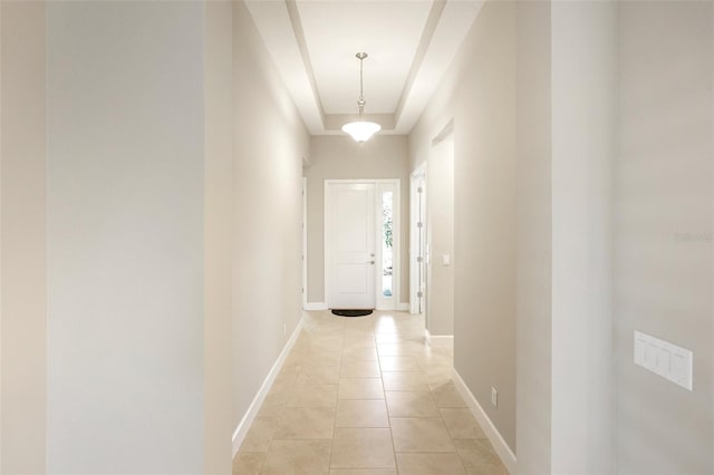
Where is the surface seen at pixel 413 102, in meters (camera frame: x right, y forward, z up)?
(0.68, 4.39, 1.64)

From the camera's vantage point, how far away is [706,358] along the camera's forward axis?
0.96m

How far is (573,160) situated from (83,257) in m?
1.85

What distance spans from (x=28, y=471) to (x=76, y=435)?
0.17m

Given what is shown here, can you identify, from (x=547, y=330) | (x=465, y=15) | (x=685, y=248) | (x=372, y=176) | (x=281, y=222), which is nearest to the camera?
(x=685, y=248)

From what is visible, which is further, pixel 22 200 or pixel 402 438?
pixel 402 438

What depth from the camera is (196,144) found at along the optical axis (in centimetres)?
142

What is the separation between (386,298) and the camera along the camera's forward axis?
6262 millimetres

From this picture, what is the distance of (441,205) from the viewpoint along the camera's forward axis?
4332 mm

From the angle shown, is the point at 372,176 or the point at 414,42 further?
the point at 372,176

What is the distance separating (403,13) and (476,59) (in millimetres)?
716

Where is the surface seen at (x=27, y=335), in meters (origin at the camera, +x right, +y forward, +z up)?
(-1.22, 1.35, -0.36)

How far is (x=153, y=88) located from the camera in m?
1.42

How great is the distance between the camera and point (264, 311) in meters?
3.13

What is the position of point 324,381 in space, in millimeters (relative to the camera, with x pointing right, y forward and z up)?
(-302, 3340, -1326)

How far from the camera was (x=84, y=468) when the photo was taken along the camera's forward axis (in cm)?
143

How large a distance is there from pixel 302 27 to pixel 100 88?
2.07m

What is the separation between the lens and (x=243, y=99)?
2.53 m

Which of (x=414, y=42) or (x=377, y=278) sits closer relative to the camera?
(x=414, y=42)

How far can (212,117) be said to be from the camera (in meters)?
1.49

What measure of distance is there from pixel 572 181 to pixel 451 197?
3.17m

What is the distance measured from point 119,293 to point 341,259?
194 inches

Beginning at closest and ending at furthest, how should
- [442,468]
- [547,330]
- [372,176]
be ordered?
[547,330] < [442,468] < [372,176]
